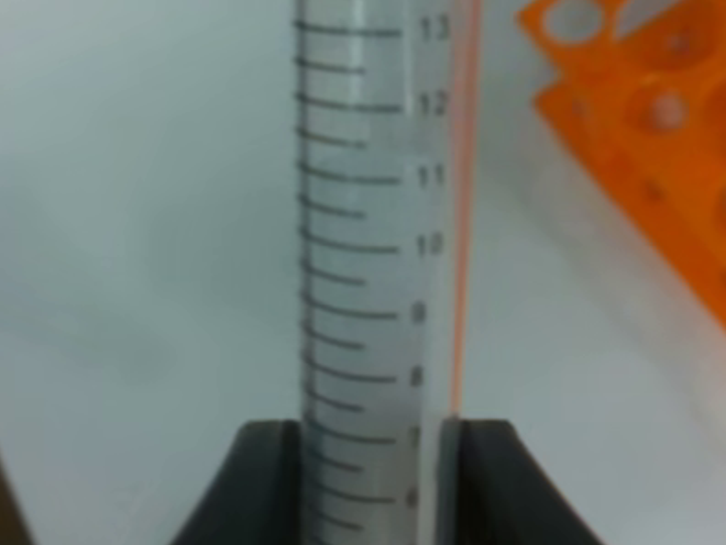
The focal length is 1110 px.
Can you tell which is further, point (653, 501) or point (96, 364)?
point (96, 364)

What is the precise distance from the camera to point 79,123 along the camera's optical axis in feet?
1.363

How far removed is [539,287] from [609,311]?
2.3 cm

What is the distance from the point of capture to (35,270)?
15.65 inches

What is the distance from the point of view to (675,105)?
0.307 m

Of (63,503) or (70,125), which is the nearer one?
(63,503)

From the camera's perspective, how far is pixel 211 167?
0.397 meters

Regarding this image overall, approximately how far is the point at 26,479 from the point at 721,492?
21.8 centimetres

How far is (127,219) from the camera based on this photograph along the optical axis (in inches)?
15.62

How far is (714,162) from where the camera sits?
29.0 cm

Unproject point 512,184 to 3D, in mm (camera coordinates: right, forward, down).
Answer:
(50, 370, -29)

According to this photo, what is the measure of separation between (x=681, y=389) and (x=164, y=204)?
0.185 metres

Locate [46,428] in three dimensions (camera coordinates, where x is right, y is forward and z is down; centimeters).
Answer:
(-10.6, 37.7, 5.2)

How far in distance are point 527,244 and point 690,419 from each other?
0.239 ft

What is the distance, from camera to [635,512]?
32.7 centimetres

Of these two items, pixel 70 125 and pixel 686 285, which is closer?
pixel 686 285

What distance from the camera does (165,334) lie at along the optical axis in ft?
1.242

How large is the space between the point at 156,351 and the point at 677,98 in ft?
0.611

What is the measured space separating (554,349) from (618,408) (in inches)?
1.02

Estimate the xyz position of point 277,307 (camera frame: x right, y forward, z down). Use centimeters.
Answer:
(-2.8, 37.3, 1.2)

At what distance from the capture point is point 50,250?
39.9 cm
